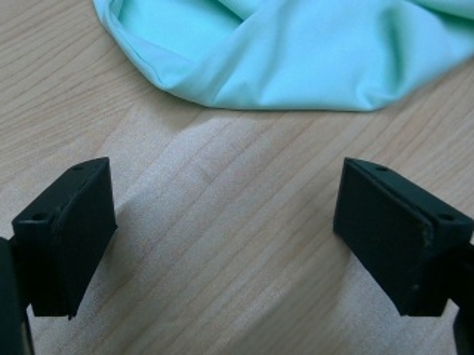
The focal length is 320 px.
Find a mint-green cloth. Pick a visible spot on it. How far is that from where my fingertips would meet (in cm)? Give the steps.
Where the fingertips would meet: pixel (228, 183), depth ≈ 11.2 cm
Mint-green cloth: pixel (288, 55), depth ≈ 12.6 cm
Ahead = object depth − fingertip depth = 12.6 − 11.2 = 1.4 cm
Right of the fingertips ≈ 2.5 cm
Down from the fingertips ≈ -5.0 cm
Distance = √(ahead² + right² + down²) = √(1.4² + 2.5² + (-5.0)²) = 5.8 cm
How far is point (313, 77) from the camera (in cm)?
12.4
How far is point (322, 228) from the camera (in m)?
0.103
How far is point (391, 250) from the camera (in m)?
0.071
